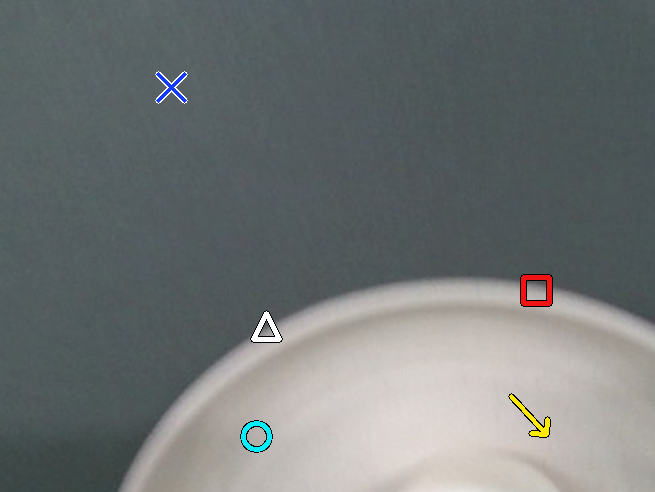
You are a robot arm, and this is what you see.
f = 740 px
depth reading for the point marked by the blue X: 21.5 cm
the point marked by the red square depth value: 20.2 cm
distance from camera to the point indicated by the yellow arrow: 19.8 cm
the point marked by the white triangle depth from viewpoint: 21.6 cm
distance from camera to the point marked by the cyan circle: 20.8 cm
